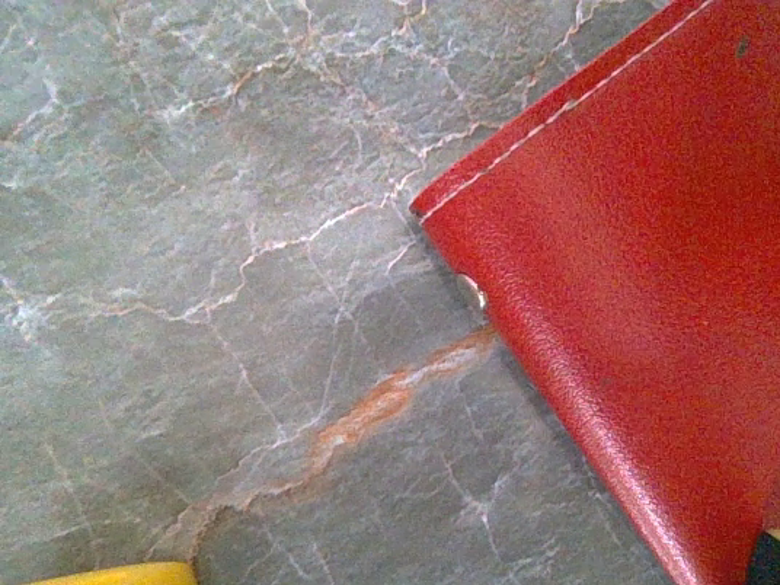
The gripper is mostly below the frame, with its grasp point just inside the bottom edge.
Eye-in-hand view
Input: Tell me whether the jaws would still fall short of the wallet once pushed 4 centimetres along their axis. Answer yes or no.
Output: No
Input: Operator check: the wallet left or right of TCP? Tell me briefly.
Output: Should be right.
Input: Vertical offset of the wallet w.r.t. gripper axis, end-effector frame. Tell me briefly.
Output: 5.1 centimetres up.
